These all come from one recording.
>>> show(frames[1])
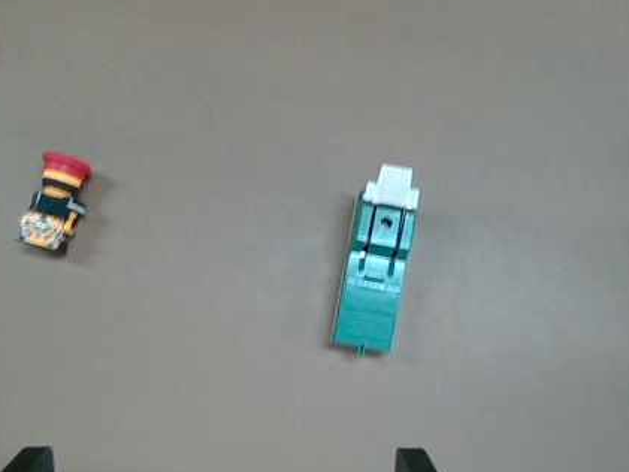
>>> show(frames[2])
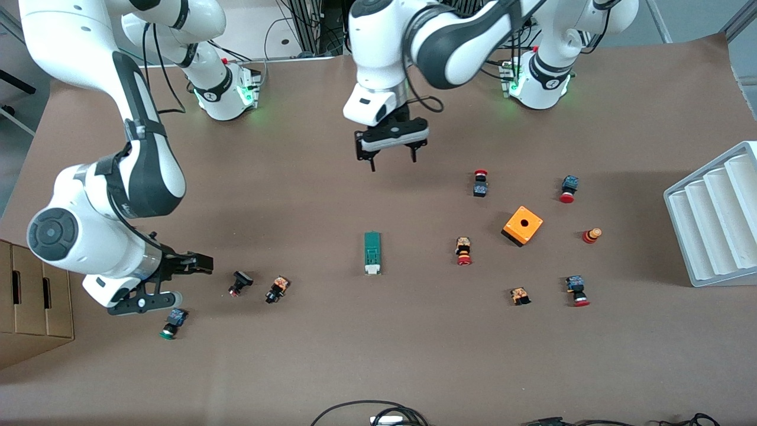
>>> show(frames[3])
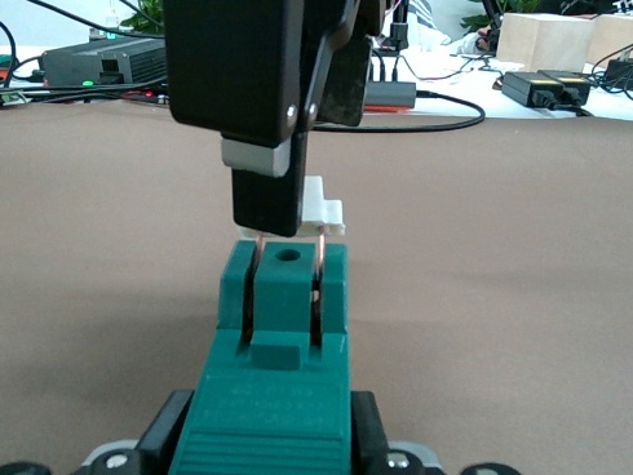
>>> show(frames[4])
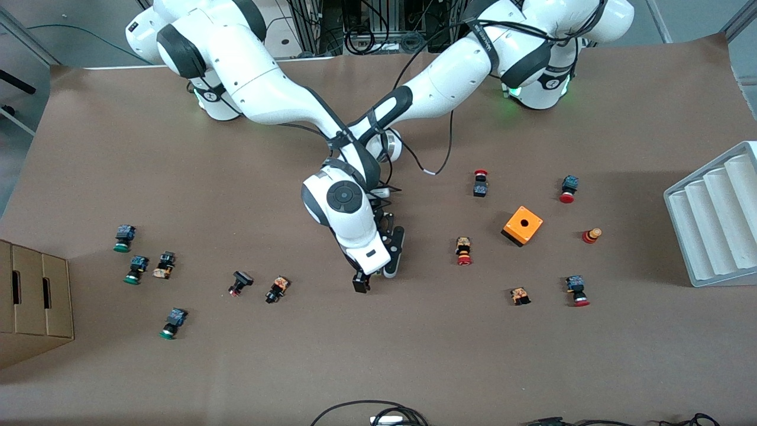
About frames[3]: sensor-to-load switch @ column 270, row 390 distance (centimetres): 13.8
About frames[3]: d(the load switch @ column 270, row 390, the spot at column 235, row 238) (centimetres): 16.4
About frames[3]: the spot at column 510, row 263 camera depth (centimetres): 26.8
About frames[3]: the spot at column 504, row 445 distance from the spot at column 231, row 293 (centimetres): 10.1
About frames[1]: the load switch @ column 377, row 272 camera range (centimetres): 43.4
